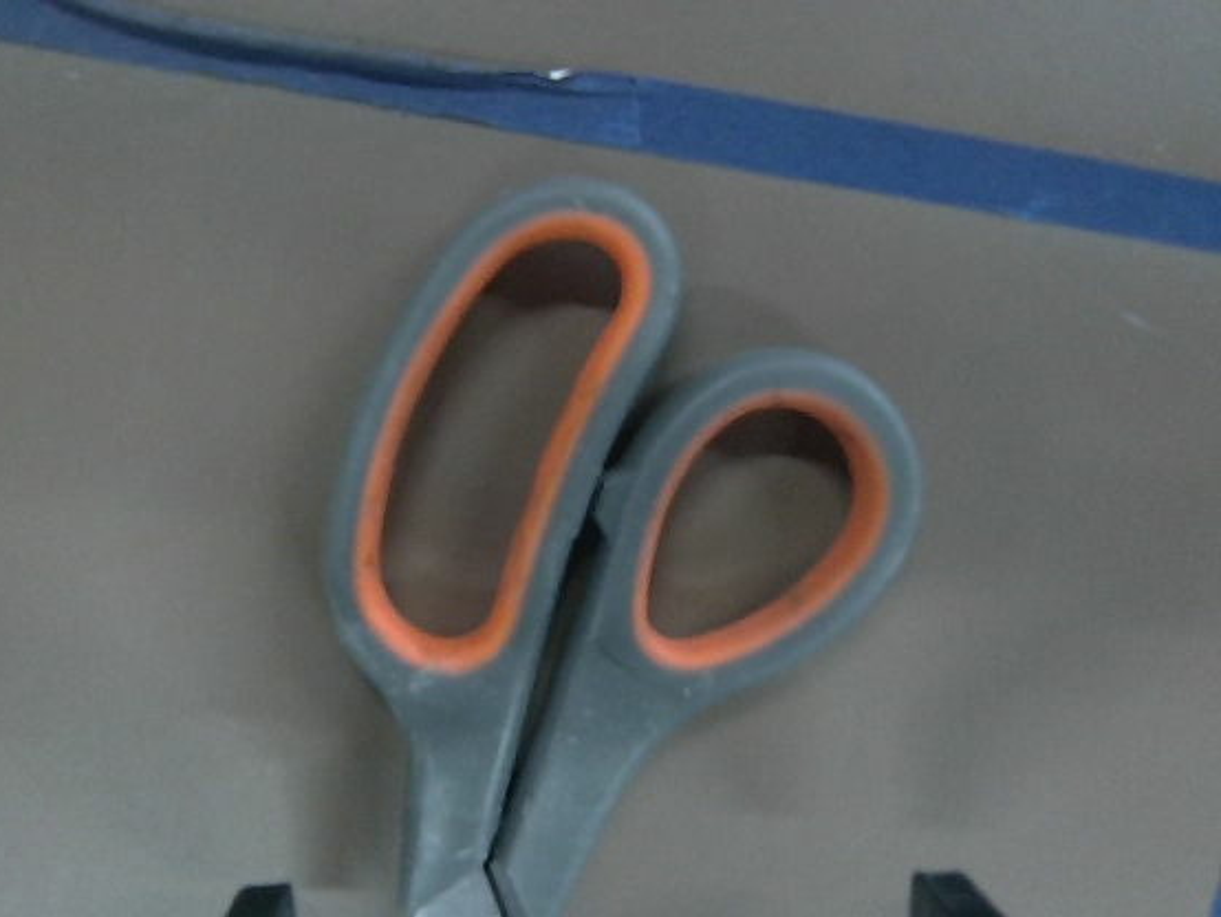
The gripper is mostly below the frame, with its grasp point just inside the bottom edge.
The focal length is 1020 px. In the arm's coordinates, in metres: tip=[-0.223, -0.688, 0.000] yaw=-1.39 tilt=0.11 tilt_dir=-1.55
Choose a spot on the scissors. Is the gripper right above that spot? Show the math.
Scissors: pixel (499, 847)
Going straight down, the gripper lands at: (596, 901)
Offset right in the picture ≈ -0.015 m
Offset up in the picture ≈ 0.014 m
Picture right, in the arm's axes = (cos(yaw), sin(yaw)) = (cos(-1.39), sin(-1.39)) = (0.180, -0.984)
Picture up, in the arm's axes = (-sin(yaw), cos(yaw)) = (0.984, 0.180)
Move = offset right × picture right + offset up × picture up = -0.015 × (0.180, -0.984) + 0.014 × (0.984, 0.180) = (0.011, 0.017) m
Target = tip + move = (-0.223, -0.688) + (0.011, 0.017) = (-0.212, -0.671) m
Length of the move = √(0.011² + 0.017²) = 0.02025 m
Lined up (within 0.02 m)? 0.02025 ≥ 0.02, so no
